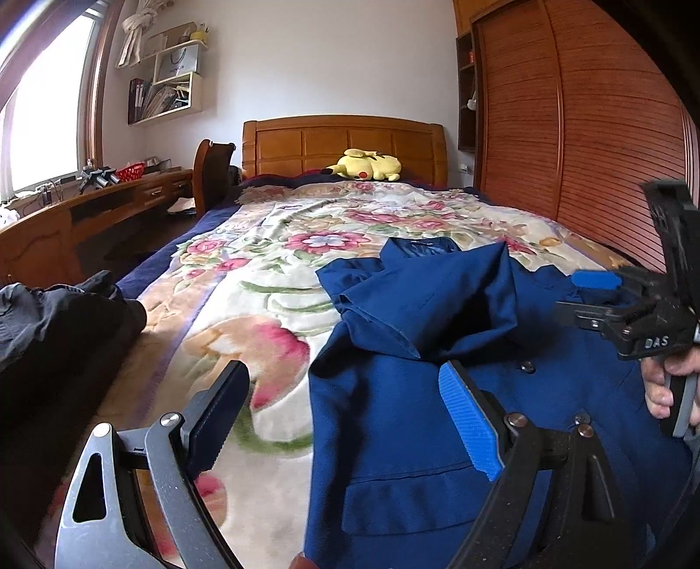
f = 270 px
What distance separates the point at <388, 389> from the camera? Use meters.
=> 0.23 m
The point at <455, 226> — depth? Use meters.
=> 0.83 m
Where along the depth axis is the point at <128, 381>, counting from the camera? Use meters.
=> 0.22 m
What depth would a depth sensor at the camera report for the point at <442, 166>? Use meters.
=> 1.70 m
The point at <358, 145> — depth? Use meters.
=> 1.60 m
What distance separates the point at <412, 179> from the camera? Use meters.
=> 1.62 m
What is the distance between the camera and the point at <239, 140>? Use meters.
=> 1.57 m
